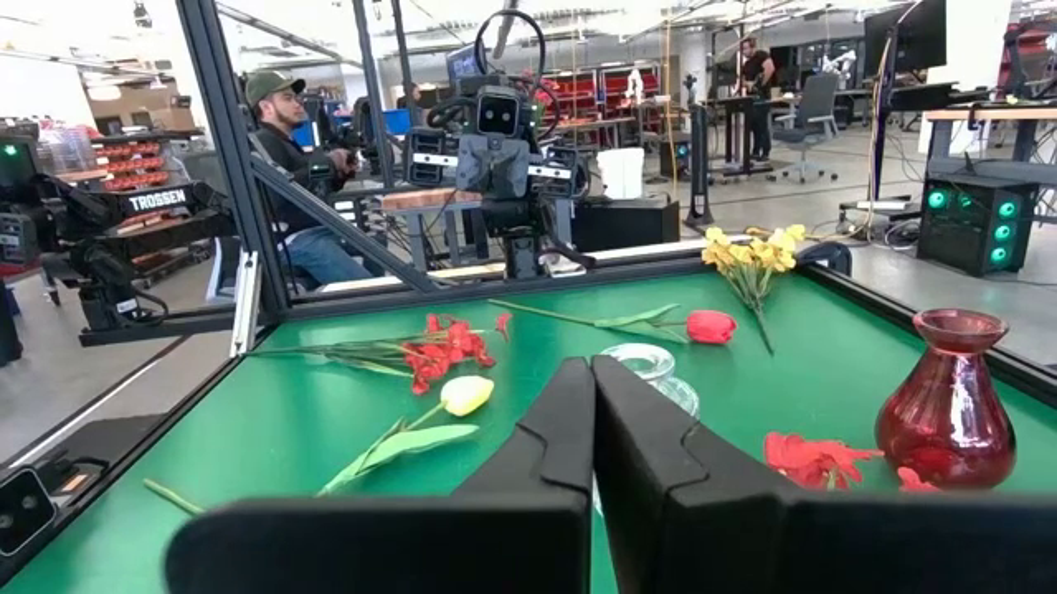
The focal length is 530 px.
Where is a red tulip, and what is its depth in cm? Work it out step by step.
Pixel: (710, 324)
Opposite edges: (687, 326), (735, 326)
Apparent span = 735 - 687 = 48 px
Actual span ~ 4.7 cm
Distance from the camera = focal length * actual span / apparent span = 530 * 4.7 / 48 = 51.9 cm
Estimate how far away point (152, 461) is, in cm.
45.6
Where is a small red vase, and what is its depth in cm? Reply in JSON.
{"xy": [945, 429], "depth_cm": 31.0}
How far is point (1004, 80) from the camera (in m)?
3.225
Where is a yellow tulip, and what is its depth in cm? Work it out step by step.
Pixel: (468, 390)
Opposite edges: (441, 396), (489, 396)
Apparent span = 489 - 441 = 48 px
Actual span ~ 4.2 cm
Distance from the camera = focal length * actual span / apparent span = 530 * 4.2 / 48 = 46.4 cm
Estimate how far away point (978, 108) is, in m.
3.142
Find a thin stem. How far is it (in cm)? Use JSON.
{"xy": [570, 319], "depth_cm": 65.5}
